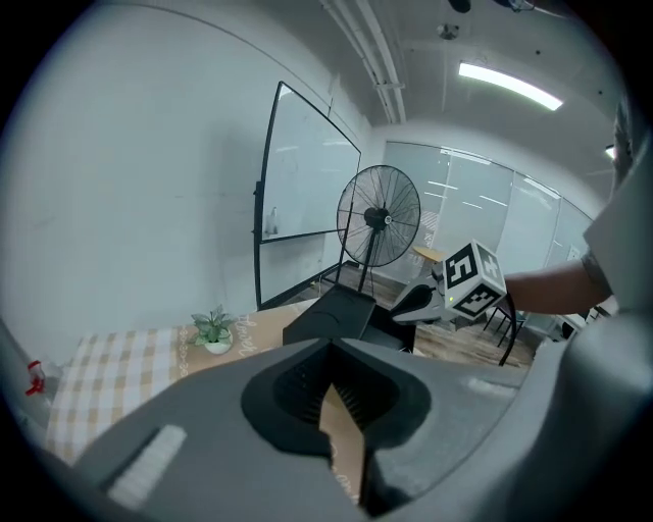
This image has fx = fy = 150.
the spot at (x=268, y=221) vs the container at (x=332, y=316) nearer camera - The container at (x=332, y=316).
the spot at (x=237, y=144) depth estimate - 0.682 m.
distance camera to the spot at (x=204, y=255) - 0.752 m.
